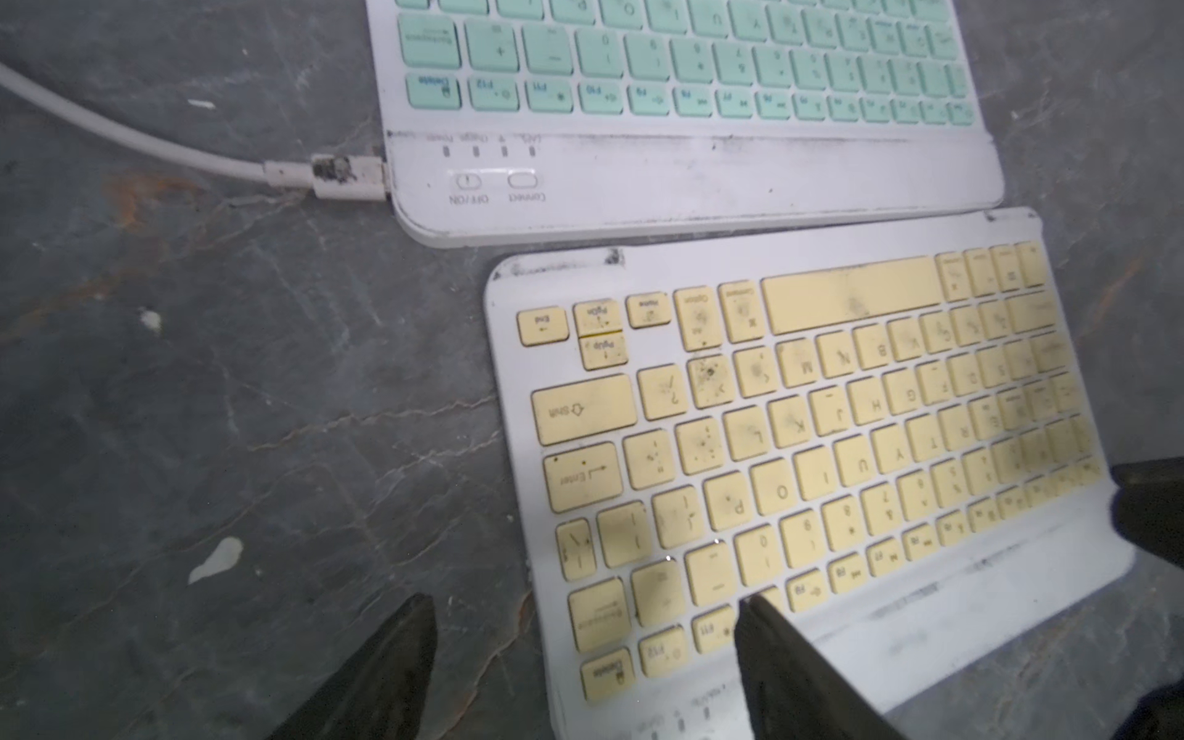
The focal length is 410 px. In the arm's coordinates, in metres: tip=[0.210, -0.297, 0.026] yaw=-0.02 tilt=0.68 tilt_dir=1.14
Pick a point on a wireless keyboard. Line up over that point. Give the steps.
Wireless keyboard: pixel (577, 119)
Spot straight below the gripper: (569, 583)
Error right in the picture ~ 0.001 m
Error up in the picture ~ 0.127 m
Picture right, in the arm's axes = (cos(yaw), sin(yaw)) = (cos(-0.02), sin(-0.02)) = (1.000, -0.020)
Picture up, in the arm's axes = (-sin(yaw), cos(yaw)) = (0.020, 1.000)
Move = error right * picture right + error up * picture up = 0.001 * (1.000, -0.020) + 0.127 * (0.020, 1.000) = (0.004, 0.127) m
Goal = tip + move = (0.210, -0.297) + (0.004, 0.127) = (0.214, -0.170) m
Distance to move = sqrt(0.004**2 + 0.127**2) = 0.127 m
Lined up already (within 0.02 m)? 0.127 >= 0.02, so no
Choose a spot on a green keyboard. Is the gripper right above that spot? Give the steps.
Green keyboard: pixel (779, 60)
Spot straight below the gripper: (569, 583)
Error right in the picture ~ 0.079 m
Error up in the picture ~ 0.166 m
Picture right, in the arm's axes = (cos(yaw), sin(yaw)) = (cos(-0.02), sin(-0.02)) = (1.000, -0.020)
Picture up, in the arm's axes = (-sin(yaw), cos(yaw)) = (0.020, 1.000)
Move = error right * picture right + error up * picture up = 0.079 * (1.000, -0.020) + 0.166 * (0.020, 1.000) = (0.082, 0.164) m
Goal = tip + move = (0.210, -0.297) + (0.082, 0.164) = (0.292, -0.133) m
Distance to move = sqrt(0.082**2 + 0.164**2) = 0.183 m
Lined up (within 0.02 m)? 0.183 >= 0.02, so no
